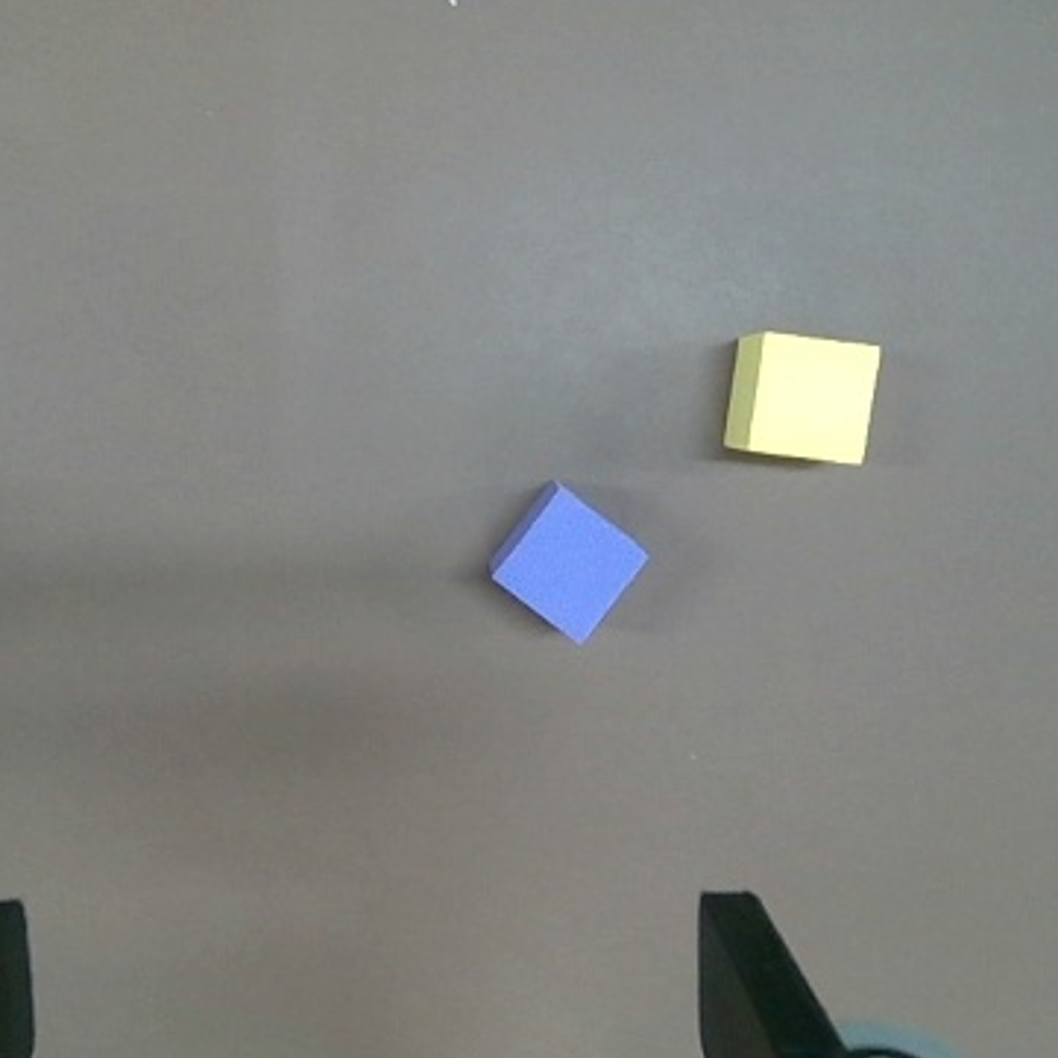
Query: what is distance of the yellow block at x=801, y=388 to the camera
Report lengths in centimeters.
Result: 58.1 centimeters
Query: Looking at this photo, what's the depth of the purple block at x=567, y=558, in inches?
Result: 23.4 inches
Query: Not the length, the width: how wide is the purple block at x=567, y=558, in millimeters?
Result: 66 millimeters
